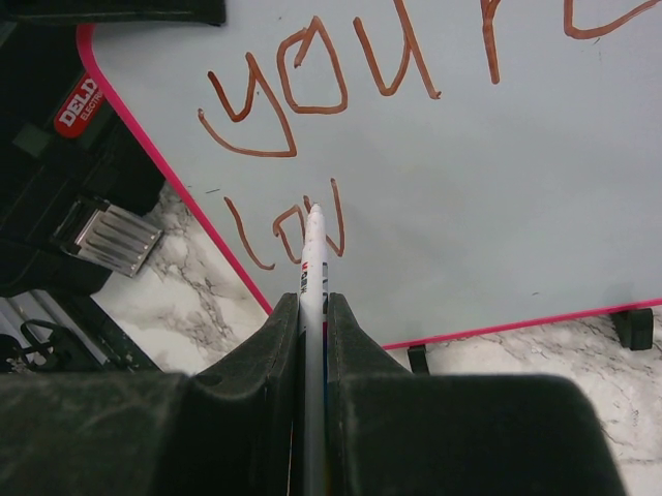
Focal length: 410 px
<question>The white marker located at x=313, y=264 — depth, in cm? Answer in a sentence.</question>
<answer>Looking through the camera, the white marker located at x=313, y=264 is about 14.8 cm away.</answer>
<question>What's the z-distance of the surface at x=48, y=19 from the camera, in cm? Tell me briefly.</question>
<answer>The surface at x=48, y=19 sits 15.8 cm from the camera.</answer>
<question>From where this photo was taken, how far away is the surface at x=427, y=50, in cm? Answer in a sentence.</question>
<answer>The camera sees the surface at x=427, y=50 at a depth of 17.9 cm.</answer>
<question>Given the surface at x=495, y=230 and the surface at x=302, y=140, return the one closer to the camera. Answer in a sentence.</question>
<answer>Between the surface at x=495, y=230 and the surface at x=302, y=140, the lens is nearest to the surface at x=302, y=140.</answer>
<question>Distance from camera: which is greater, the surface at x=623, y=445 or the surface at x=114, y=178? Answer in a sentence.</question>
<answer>Of the two, the surface at x=623, y=445 and the surface at x=114, y=178, the farther is the surface at x=114, y=178.</answer>
